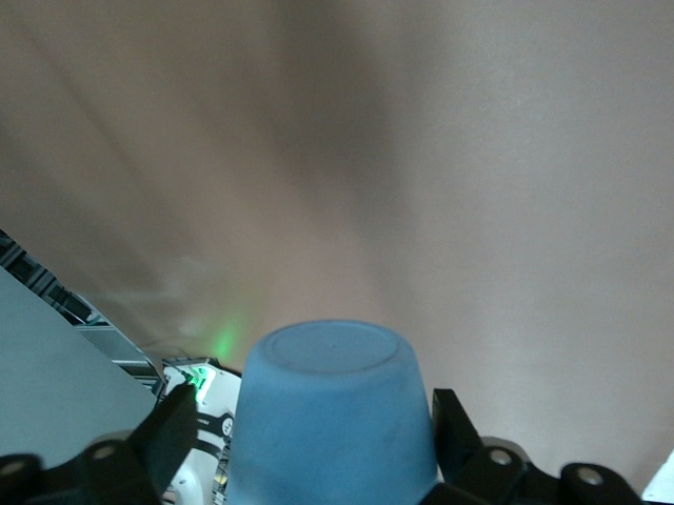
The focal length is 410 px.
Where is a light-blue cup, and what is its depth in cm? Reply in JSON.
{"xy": [333, 428], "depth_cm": 12.4}
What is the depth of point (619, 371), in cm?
69.2
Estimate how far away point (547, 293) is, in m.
0.59
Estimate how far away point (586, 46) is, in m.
0.36
